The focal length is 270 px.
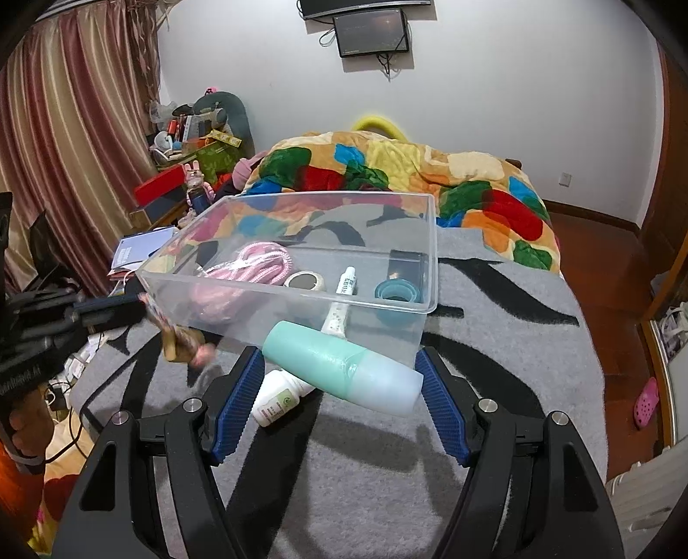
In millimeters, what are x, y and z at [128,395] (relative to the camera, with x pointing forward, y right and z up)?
(176, -205, -110)

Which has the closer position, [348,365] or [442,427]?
[442,427]

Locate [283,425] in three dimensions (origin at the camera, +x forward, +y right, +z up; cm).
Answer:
(15.9, -4.0, -9.9)

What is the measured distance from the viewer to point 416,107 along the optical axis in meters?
1.309

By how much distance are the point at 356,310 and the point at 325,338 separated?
4.0cm

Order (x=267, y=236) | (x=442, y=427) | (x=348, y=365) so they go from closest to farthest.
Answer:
1. (x=442, y=427)
2. (x=348, y=365)
3. (x=267, y=236)

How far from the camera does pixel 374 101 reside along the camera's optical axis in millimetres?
1349

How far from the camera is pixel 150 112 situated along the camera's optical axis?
52.36 inches

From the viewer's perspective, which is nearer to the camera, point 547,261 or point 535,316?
point 535,316

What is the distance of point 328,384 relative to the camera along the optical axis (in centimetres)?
9.9

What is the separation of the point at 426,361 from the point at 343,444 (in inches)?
3.68

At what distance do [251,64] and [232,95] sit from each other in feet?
0.842

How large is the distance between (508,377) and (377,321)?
4.49 inches

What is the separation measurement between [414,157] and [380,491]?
2.663 feet

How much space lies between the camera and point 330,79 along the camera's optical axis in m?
1.295

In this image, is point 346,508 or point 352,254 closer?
point 346,508

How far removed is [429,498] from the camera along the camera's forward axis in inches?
4.32

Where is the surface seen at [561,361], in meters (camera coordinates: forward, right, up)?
(0.156, 0.178, -0.065)

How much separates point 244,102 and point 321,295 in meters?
1.943

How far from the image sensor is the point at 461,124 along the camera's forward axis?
1294 millimetres

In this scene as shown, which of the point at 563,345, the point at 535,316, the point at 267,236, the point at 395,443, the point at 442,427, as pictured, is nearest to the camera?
the point at 442,427

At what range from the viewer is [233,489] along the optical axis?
0.121 metres

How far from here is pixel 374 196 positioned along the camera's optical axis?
0.853 ft
